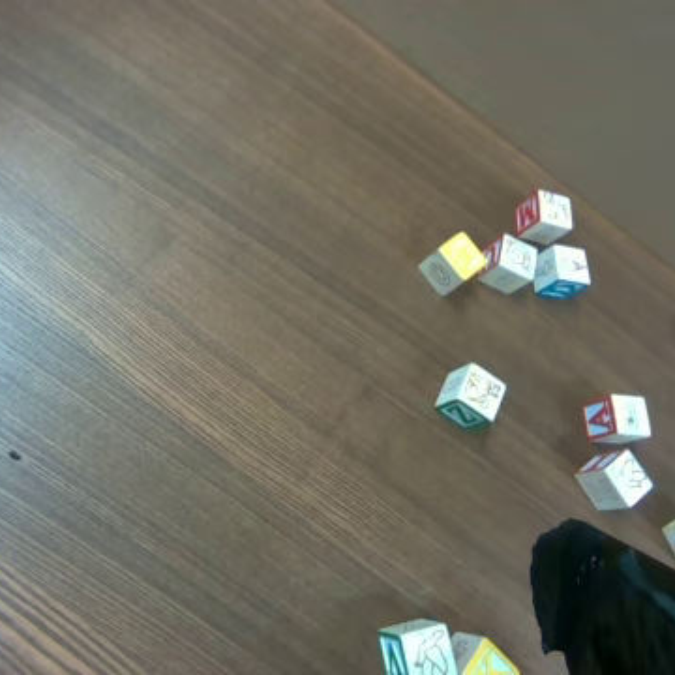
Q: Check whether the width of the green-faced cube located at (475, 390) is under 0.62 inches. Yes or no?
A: no
